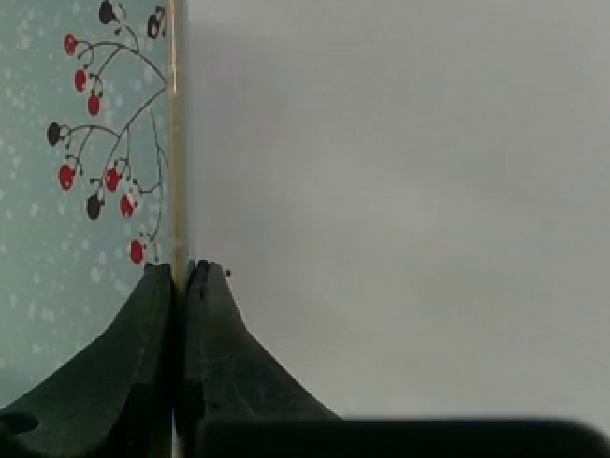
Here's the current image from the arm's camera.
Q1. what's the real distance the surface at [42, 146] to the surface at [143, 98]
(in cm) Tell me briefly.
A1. Measured point to point, the surface at [42, 146] and the surface at [143, 98] are 3.5 cm apart.

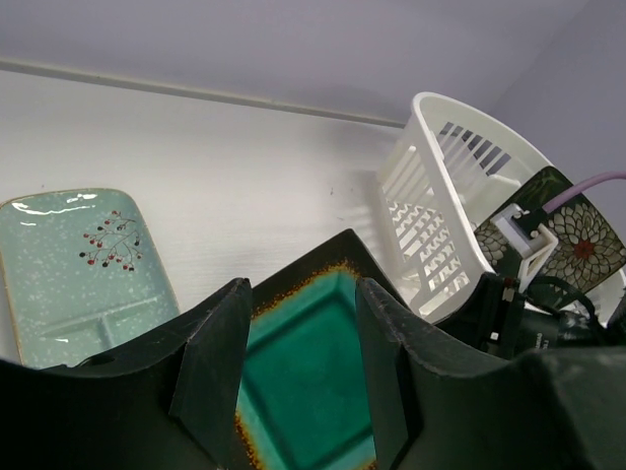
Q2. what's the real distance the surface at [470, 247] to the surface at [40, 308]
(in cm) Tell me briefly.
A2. Measured point to point, the surface at [470, 247] and the surface at [40, 308] are 43.5 cm apart.

